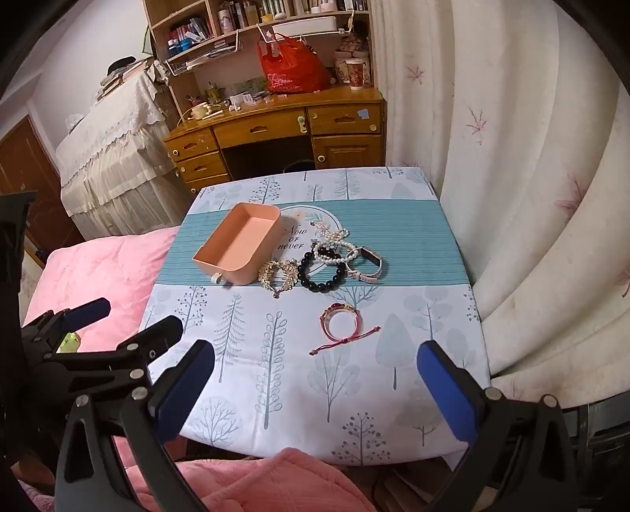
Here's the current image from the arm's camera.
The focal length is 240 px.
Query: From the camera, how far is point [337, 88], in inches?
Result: 39.4 in
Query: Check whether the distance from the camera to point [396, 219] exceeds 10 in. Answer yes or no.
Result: Yes
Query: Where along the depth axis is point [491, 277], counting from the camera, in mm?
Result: 303 mm
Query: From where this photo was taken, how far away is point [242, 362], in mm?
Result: 353 mm
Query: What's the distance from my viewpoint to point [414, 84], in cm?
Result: 51.1 cm
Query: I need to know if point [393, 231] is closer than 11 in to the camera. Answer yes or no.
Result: No
